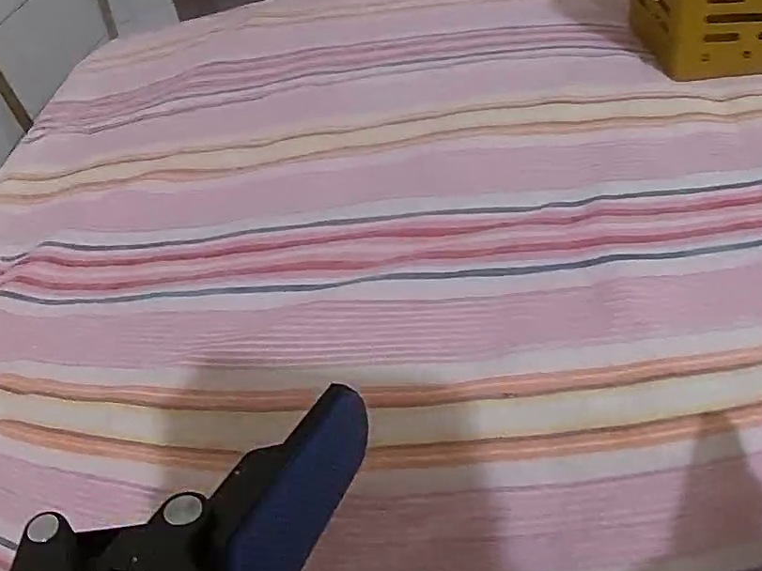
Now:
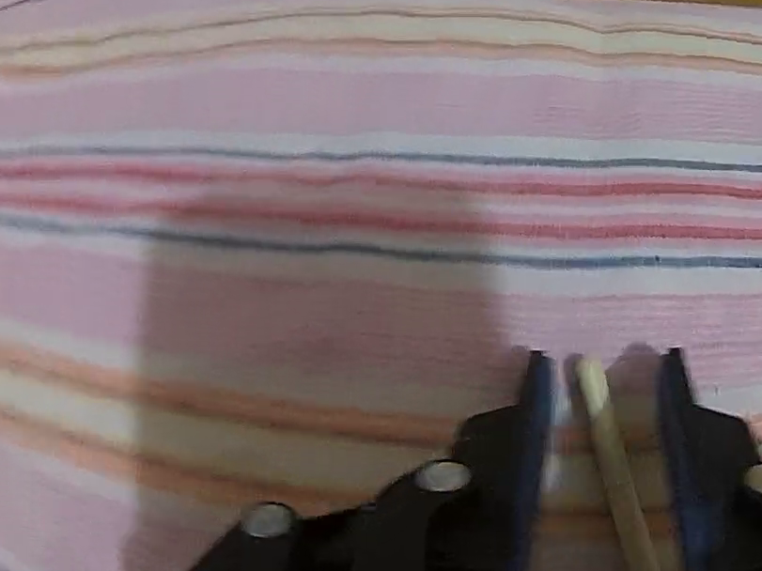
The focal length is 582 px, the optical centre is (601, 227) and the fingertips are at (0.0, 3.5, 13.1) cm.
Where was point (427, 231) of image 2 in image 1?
[667, 240]
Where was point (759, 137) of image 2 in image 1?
out of view
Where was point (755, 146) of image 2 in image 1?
out of view
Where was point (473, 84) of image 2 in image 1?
[653, 144]
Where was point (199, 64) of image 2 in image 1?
[403, 151]
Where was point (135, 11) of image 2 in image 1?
[298, 117]
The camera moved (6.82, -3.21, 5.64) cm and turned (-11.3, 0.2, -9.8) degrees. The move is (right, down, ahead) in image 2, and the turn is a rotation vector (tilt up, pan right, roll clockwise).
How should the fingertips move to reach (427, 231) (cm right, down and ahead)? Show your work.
Match in image 1: (667, 240)
Lens distortion: small
Corrected for the turn = (667, 240) rotated by (11.3, -0.2, 9.8) degrees = (672, 136)
Parallax in x = 672 - 427 = 245 px
Pixels from centre = 672 - 601 = 71 px
Depth = (focal length × move right - pixels from centre × move ahead) / parallax = (582 × 6.82 - 71 × 5.64) / 245 = (3969.24 - 400.44) / 245 = 3568.8 / 245 = 14.6 cm
Right of the camera = (x - centre x) × depth / focal length = (427 - 601) × 14.6 / 582 = -4.4 cm
Down from the camera = (y - centre y) × depth / focal length = (231 - 227) × 14.6 / 582 = 0.1 cm
From the fingertips = (right, down, depth) - fingertips = (-4.4, 0.1, 14.6) - (0.0, 3.5, 13.1) = (-4.4, -3.4, 1.5) cm
Between the fingers? no
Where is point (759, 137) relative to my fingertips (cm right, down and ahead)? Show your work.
Match in image 1: out of view, so can't triangulate
Depth ≈ 17.3 cm
Right of the camera ≈ 4.9 cm
Down from the camera ≈ -2.8 cm
From the fingertips = (right, down, depth) - fingertips = (4.9, -2.8, 17.3) - (0.0, 3.5, 13.1) = (4.9, -6.3, 4.2) cm
Between the fingers? no
